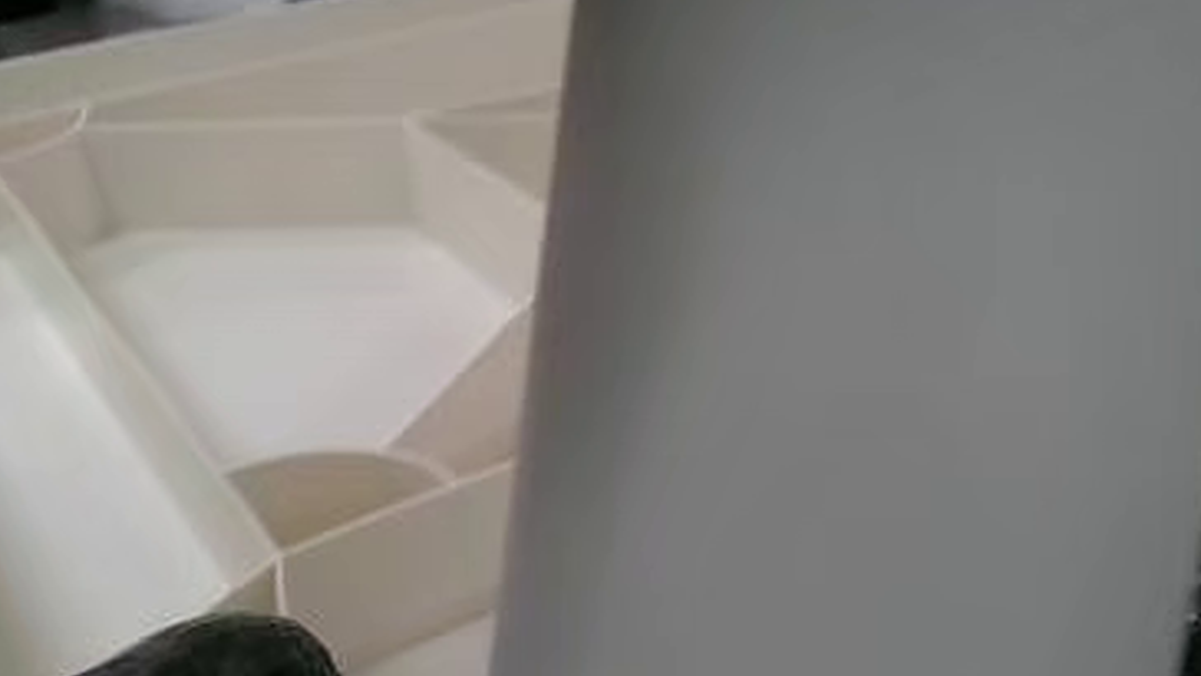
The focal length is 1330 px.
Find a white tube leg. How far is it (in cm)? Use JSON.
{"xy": [938, 11], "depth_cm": 6.6}
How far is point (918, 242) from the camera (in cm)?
6.8
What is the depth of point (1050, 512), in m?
0.07
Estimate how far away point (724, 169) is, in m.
0.07
